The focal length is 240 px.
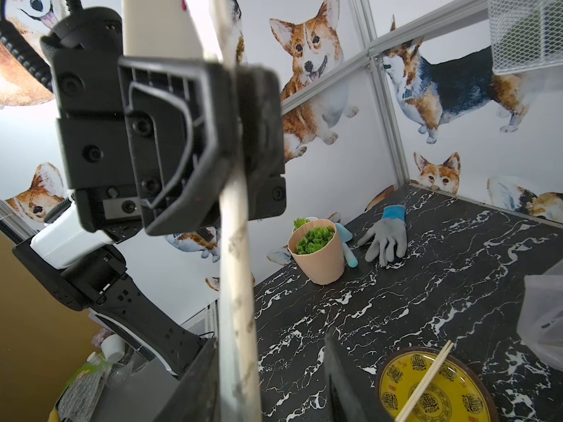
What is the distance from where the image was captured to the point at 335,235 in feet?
1.93

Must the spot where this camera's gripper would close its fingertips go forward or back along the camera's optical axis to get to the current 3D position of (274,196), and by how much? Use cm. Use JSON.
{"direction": "forward", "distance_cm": 4.0}

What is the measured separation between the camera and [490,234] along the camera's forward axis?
21.43 inches

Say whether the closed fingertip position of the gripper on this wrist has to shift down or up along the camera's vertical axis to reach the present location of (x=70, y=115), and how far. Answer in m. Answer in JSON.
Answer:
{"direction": "up", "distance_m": 0.094}

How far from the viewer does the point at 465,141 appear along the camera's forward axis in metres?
0.62

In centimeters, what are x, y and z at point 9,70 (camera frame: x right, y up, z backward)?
(-56.9, 27.4, -47.4)

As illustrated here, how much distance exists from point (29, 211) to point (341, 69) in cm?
88.3

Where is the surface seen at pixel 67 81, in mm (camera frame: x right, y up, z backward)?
(-101, 57, -108)

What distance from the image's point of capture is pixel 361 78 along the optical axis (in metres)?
0.73

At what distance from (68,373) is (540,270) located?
136.5 cm

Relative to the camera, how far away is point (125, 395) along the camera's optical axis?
644mm

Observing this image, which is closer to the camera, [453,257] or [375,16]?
[453,257]

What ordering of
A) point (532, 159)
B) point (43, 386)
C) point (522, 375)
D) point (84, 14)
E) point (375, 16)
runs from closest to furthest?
point (84, 14) → point (522, 375) → point (532, 159) → point (375, 16) → point (43, 386)

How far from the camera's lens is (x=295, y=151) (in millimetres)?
730

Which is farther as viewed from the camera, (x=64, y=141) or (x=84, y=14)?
(x=84, y=14)

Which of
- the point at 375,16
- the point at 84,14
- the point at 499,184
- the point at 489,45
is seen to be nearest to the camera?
the point at 84,14

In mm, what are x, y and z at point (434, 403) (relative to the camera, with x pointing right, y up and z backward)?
(228, -270, -359)

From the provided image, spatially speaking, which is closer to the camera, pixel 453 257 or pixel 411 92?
pixel 453 257

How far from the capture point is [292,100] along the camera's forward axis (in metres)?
0.67

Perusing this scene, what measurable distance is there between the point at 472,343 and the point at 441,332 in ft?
0.15

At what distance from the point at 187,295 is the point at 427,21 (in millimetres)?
941

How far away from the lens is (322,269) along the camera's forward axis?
0.60 metres

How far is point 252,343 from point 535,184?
0.73 meters

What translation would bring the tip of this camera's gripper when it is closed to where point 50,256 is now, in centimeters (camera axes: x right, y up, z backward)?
(-32.3, -0.6, -22.0)

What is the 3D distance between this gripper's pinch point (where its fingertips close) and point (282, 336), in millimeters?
538

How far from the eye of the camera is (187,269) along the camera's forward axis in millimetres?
751

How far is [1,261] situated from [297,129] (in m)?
0.94
